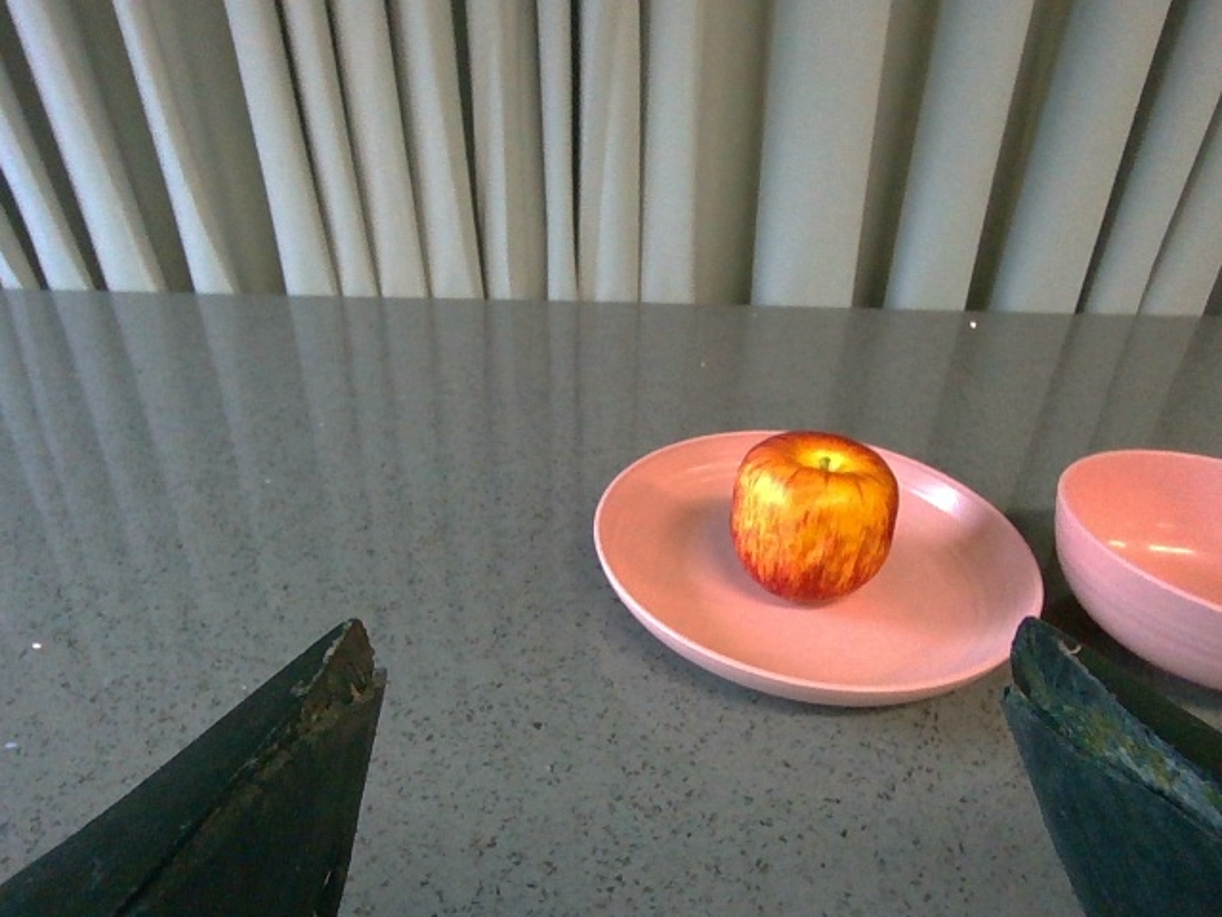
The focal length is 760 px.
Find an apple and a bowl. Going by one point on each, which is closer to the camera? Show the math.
Apple: at (816, 495), depth ≈ 30.1 cm
Bowl: at (1138, 511), depth ≈ 36.1 cm
Comparison: 30.1 < 36.1
Closer: apple
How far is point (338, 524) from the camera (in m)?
0.40
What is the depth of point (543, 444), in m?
0.48
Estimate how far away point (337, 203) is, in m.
0.69
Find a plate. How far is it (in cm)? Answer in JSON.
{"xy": [930, 625], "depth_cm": 32.3}
